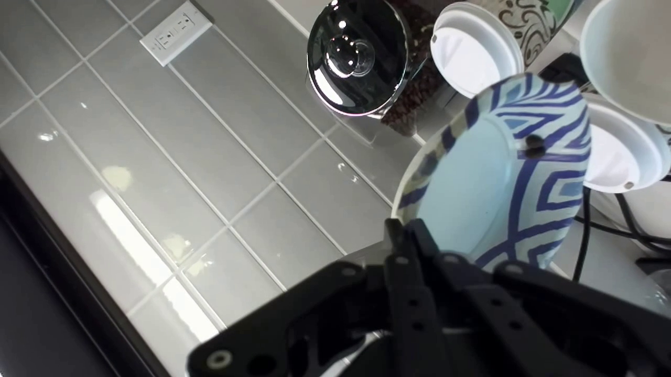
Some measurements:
> Of the spot at (x=355, y=195) and the shallow round white plate seen at (x=466, y=184), which is a longer way from the camera?
spot at (x=355, y=195)
> When you look at this photo, can you tell me which of the two, the spot at (x=623, y=167) or the spot at (x=183, y=325), is positioned farther away from the camera that took it?
spot at (x=183, y=325)
> Okay, the spot at (x=463, y=229) versus the spot at (x=540, y=102): which one's closer to the camera?
spot at (x=540, y=102)
